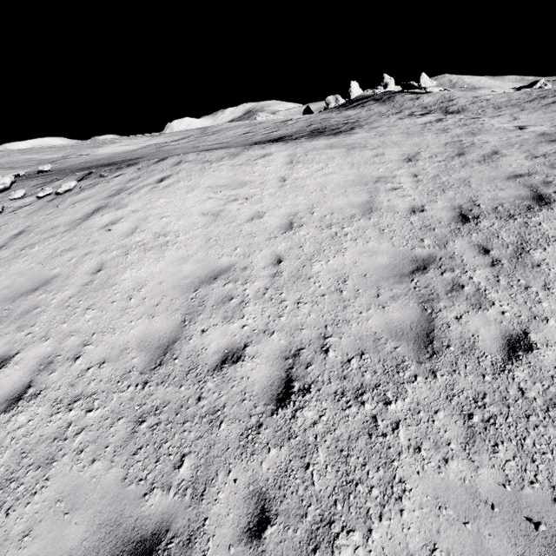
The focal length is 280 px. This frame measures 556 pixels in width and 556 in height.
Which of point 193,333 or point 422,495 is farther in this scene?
point 193,333

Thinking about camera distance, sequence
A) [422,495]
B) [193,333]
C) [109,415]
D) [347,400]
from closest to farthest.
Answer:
1. [422,495]
2. [347,400]
3. [109,415]
4. [193,333]

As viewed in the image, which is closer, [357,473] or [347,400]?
[357,473]

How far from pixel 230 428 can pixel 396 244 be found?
478cm

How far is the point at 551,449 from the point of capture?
9.53ft

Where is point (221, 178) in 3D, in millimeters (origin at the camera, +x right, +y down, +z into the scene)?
(-1863, -3307, 9242)

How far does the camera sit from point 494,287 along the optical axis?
473cm

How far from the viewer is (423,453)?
3.03 m

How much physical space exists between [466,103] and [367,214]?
24.8 m

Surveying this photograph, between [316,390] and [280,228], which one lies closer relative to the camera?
[316,390]

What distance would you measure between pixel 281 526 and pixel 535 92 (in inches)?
1401

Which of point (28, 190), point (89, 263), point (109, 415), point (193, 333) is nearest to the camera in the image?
point (109, 415)

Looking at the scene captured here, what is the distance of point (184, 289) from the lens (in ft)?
18.3

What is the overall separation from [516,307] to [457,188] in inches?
190

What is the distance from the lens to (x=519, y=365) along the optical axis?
144 inches

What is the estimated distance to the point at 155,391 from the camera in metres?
4.09

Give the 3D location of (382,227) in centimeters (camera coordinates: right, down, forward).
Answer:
(246, -119, 652)

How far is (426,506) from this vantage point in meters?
2.70

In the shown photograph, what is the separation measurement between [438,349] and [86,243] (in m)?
8.21

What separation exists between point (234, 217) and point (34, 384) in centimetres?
529

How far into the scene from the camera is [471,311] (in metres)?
4.40

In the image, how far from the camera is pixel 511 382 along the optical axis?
3486 mm

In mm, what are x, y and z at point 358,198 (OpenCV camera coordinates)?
(2226, -2201, 7699)
